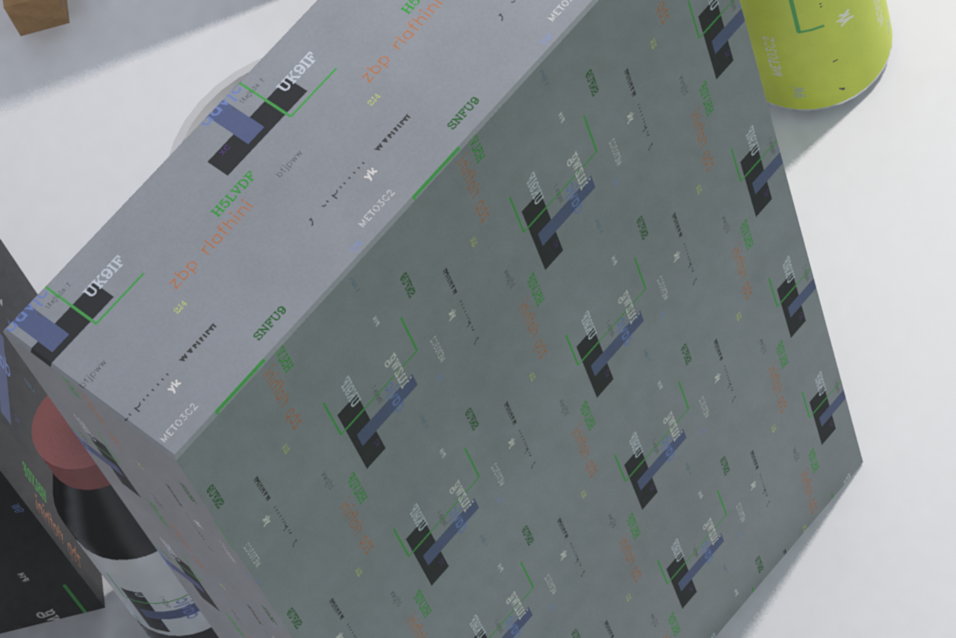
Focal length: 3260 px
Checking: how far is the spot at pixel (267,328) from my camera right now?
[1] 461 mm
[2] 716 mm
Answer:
2
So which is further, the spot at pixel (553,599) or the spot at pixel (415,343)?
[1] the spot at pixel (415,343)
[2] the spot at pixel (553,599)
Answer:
2
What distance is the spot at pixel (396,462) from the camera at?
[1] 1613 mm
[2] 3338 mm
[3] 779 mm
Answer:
3
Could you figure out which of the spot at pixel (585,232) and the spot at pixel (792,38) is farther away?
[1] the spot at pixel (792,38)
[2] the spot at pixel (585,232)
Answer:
1
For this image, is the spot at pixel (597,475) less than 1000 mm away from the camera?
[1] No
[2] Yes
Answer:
2
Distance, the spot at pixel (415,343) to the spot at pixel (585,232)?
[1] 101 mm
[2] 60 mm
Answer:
2
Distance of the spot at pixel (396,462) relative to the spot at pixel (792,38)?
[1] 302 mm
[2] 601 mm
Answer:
1
